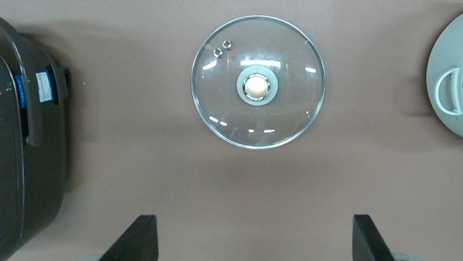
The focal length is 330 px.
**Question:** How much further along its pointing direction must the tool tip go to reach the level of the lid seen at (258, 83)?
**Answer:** Still 402 mm.

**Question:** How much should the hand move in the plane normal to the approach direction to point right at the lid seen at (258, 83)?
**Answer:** The gripper should go 22 mm to the left and 49 mm up.

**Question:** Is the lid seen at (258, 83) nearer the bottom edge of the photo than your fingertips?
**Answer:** No.

